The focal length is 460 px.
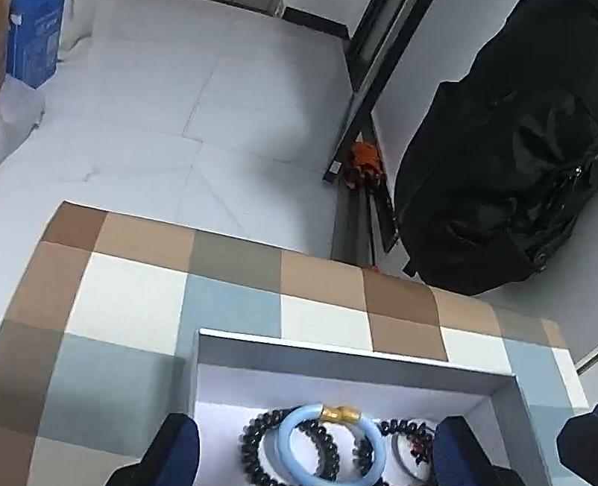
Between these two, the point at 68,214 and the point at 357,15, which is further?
the point at 357,15

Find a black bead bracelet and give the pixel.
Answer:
(252,456)

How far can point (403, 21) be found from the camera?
0.90m

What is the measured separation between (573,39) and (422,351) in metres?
0.38

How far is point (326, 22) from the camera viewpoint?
2.23 m

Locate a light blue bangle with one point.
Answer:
(330,452)

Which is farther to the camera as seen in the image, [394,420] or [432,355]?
[432,355]

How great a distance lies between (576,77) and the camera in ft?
1.28

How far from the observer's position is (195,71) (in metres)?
1.44

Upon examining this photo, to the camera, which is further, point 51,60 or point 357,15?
point 357,15

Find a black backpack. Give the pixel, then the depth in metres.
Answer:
(531, 133), 0.435 metres

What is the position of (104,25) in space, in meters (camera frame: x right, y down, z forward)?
(-0.736, -0.858, 1.517)

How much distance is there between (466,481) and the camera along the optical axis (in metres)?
0.08

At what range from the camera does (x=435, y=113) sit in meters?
0.64

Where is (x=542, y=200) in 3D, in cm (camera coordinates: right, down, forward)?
(27.0, -5.6, 46.3)

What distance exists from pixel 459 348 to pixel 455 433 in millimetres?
245

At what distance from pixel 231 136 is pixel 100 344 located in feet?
3.43

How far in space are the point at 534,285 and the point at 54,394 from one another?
1.890 feet

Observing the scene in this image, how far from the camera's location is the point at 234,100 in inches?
54.04

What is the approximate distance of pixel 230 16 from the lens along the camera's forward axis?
1983 millimetres

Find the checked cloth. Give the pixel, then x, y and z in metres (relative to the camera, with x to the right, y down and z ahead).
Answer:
[136, 280], at (-0.098, 0.021, 0.265)
